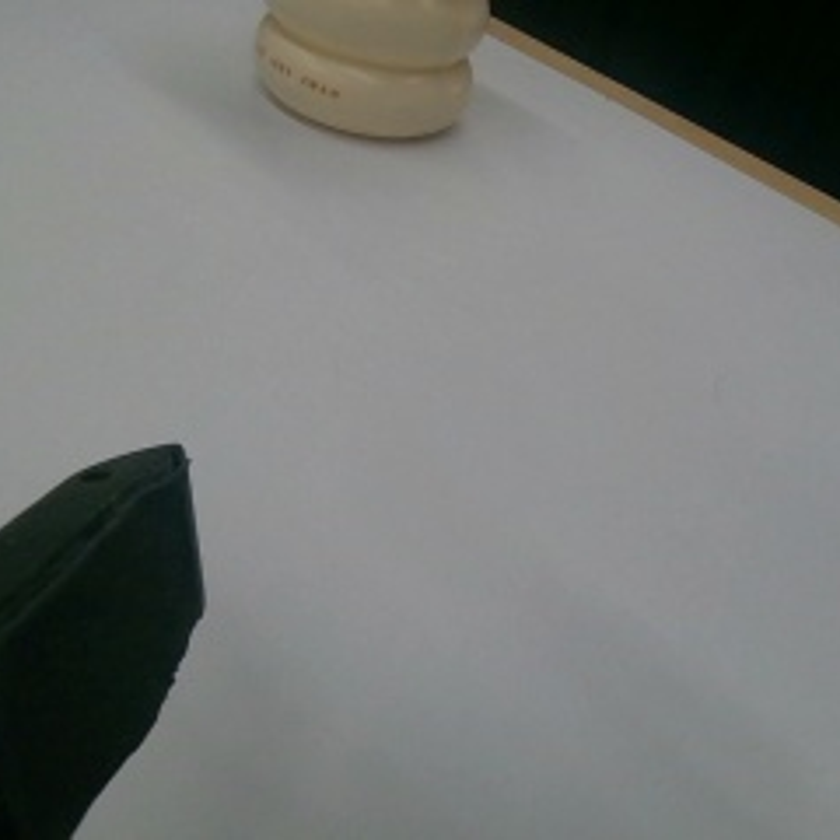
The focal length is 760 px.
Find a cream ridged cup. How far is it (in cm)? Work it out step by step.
Pixel: (362, 61)
Endpoints: (260, 68), (470, 68)
Apparent size = 470 − 260 = 210 px
True size ≈ 9.5 cm
Depth = focal length × true size / apparent size = 760 × 9.5 / 210 = 34.4 cm
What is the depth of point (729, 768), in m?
0.17
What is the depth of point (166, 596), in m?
0.08
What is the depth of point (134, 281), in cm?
23.5
